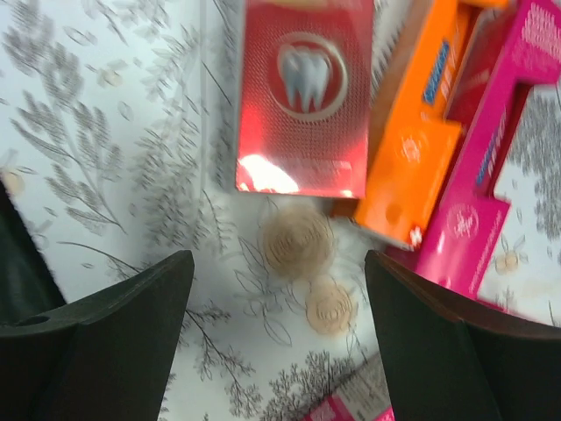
Prompt: If a printed copy of the photo were rotated by 180 degrees twice, where would the orange toothpaste carton at 414,142 be, left or right?
Response: right

Prompt: To get the orange toothpaste carton at 414,142 more centred, should the arm rotate the camera a bit left?
Response: no

